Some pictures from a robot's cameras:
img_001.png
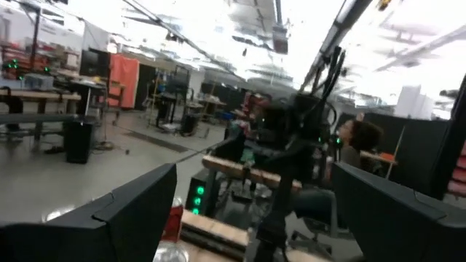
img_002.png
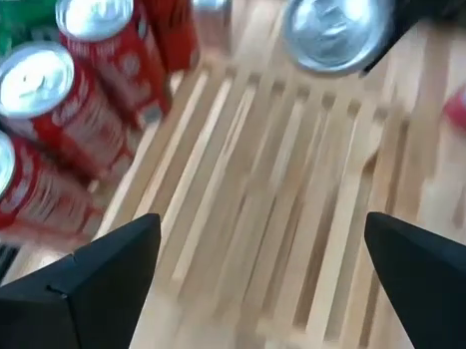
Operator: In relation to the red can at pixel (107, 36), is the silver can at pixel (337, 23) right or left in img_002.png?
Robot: right
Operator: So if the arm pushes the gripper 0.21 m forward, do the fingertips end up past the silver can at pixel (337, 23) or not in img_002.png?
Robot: yes
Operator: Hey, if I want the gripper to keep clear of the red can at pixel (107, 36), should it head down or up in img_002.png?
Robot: down
